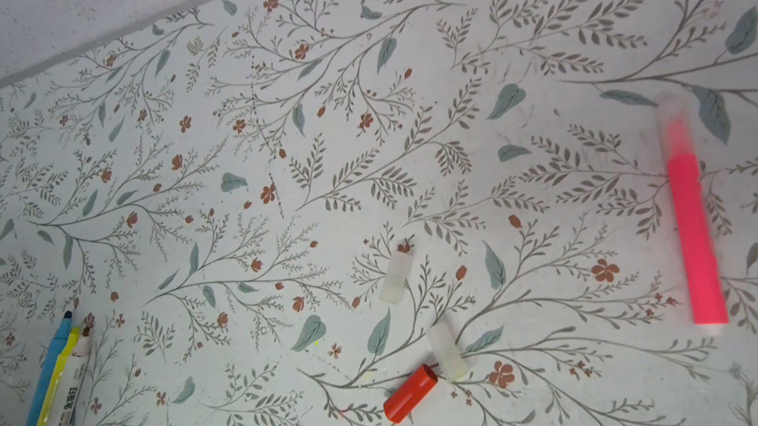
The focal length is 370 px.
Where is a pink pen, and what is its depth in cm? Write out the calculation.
Position in the image: (675, 133)
Endpoints: (667, 94), (712, 325)
Span in the image = √((712 - 667)² + (325 - 94)²) = 235 px
Real span ≈ 13.9 cm
Depth = focal length × real span / span in the image = 370 × 13.9 / 235 = 21.9 cm
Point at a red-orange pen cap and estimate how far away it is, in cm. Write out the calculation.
Position in the image: (421, 382)
Endpoints: (387, 417), (432, 371)
Span in the image = √((432 - 387)² + (417 - 371)²) = 64 px
Real span ≈ 4.1 cm
Depth = focal length × real span / span in the image = 370 × 4.1 / 64 = 23.7 cm
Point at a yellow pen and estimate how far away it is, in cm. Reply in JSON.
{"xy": [75, 331], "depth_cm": 36.9}
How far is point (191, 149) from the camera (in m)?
0.376
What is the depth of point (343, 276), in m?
0.293
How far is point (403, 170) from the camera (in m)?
0.294
